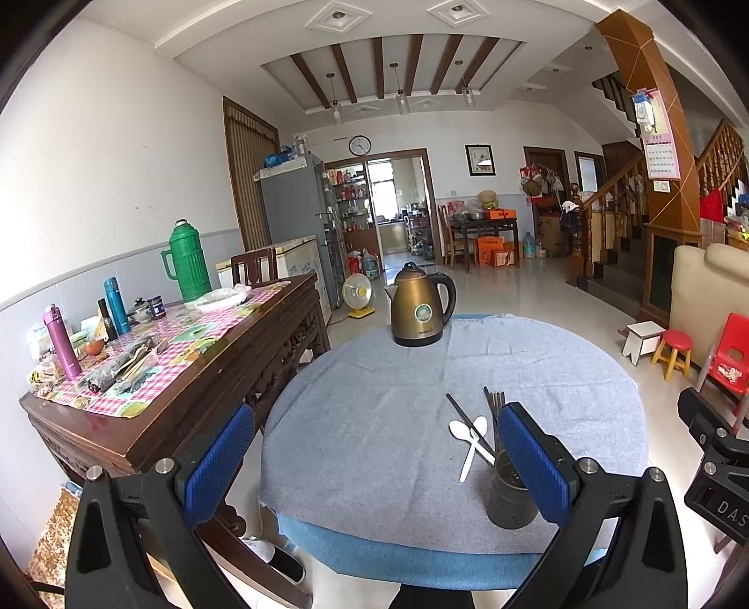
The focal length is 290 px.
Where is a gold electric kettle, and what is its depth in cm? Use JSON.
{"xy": [417, 315], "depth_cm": 80.8}
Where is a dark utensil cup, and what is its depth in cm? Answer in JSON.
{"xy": [510, 508], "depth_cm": 26.3}
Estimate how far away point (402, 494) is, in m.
0.379
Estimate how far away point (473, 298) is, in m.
2.975
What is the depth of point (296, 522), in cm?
35.0
